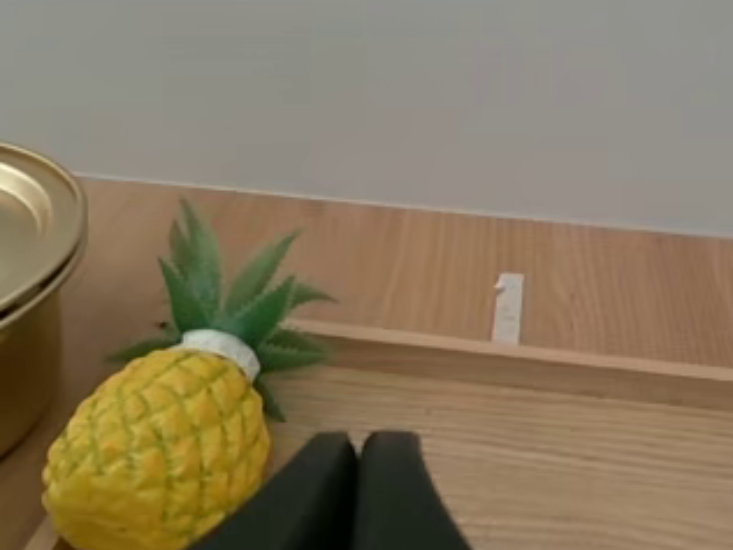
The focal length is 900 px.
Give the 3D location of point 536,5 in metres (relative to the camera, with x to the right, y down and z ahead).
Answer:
(0.083, -0.132, 0.428)

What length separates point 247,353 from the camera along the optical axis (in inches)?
12.05

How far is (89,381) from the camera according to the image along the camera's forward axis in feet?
1.237

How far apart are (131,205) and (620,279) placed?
0.872 ft

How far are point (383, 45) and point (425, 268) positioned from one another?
0.380 feet

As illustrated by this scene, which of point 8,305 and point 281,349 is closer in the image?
point 8,305

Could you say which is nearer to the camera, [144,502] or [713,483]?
[144,502]

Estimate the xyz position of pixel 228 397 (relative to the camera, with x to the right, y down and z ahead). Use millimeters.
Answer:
(-40, 36, 276)

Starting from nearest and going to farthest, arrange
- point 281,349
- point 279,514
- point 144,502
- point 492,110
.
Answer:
1. point 279,514
2. point 144,502
3. point 281,349
4. point 492,110

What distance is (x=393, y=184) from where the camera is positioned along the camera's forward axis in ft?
1.633

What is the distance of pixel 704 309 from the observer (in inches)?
16.40

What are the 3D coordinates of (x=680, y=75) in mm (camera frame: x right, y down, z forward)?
(157, -100, 432)

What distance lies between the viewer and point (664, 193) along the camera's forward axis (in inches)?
18.43

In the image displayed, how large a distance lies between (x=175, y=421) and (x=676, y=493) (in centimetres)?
17.1

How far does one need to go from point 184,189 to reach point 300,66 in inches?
4.10

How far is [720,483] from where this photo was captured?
1.017 feet

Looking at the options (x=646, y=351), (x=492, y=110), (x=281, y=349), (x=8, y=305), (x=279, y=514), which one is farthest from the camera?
(x=492, y=110)

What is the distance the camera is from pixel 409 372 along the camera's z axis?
361 millimetres

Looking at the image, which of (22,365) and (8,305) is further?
(22,365)

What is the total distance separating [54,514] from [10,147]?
0.591ft

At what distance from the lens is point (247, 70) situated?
478 mm

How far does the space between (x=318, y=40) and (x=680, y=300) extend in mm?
224

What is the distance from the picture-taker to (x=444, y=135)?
476 mm
